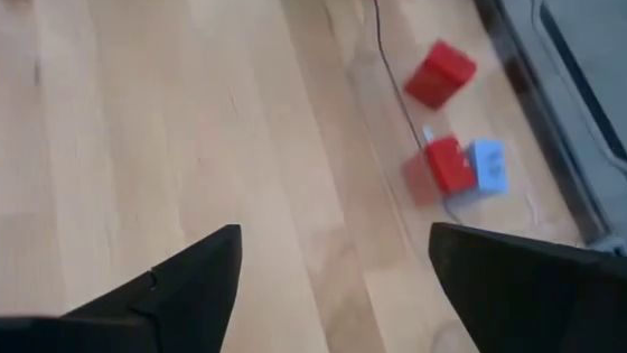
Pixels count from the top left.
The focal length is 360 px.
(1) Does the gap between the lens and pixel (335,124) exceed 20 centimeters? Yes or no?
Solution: yes
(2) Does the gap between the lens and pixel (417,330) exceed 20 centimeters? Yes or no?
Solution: yes
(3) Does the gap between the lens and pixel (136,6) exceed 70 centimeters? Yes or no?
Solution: no
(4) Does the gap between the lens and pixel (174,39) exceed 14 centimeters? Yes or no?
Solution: yes
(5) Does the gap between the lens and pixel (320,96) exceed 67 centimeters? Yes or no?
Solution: no
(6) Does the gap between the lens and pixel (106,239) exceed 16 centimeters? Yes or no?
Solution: yes
